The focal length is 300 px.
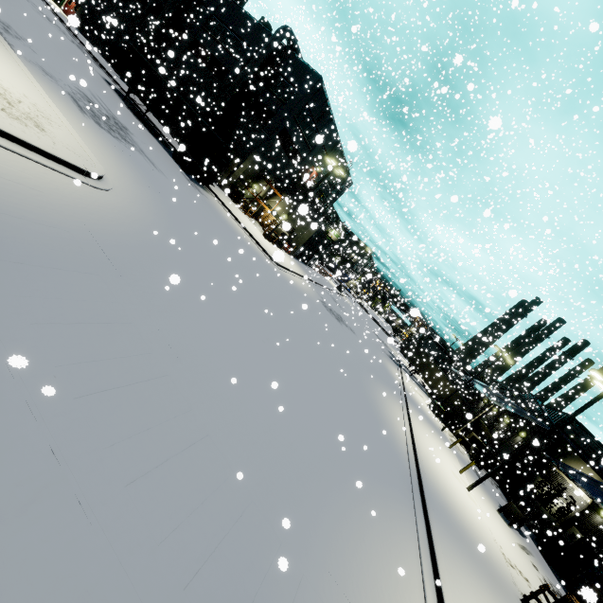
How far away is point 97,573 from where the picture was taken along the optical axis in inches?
123

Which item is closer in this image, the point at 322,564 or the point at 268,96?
the point at 322,564

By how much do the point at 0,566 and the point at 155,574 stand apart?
59.5 inches

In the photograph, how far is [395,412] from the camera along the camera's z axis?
19726mm

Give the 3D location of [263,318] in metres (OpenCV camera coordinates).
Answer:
(-1.64, 0.74, 13.13)

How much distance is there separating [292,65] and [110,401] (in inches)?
1449

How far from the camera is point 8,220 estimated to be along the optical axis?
19.0ft

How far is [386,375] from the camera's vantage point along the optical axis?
1127 inches

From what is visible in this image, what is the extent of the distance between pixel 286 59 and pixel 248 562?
39308mm

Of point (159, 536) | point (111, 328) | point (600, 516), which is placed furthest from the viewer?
point (600, 516)

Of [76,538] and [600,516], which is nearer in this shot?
[76,538]

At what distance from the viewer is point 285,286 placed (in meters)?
22.2

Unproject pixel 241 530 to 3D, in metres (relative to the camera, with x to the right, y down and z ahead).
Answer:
(-0.94, 3.61, 4.77)

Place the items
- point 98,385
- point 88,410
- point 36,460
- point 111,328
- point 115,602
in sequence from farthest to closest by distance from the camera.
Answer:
point 111,328 > point 98,385 > point 88,410 > point 36,460 > point 115,602

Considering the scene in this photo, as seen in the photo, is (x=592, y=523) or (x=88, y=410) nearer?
(x=88, y=410)

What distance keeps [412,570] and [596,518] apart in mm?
34531

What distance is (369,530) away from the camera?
7.52m

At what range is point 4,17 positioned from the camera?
54.3 feet

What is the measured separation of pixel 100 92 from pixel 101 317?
24946 millimetres

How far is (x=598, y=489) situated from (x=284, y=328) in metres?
32.1

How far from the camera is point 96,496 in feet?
11.8

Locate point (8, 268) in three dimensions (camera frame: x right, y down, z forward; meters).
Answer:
(-4.83, -0.55, 5.00)

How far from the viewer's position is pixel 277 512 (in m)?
5.63
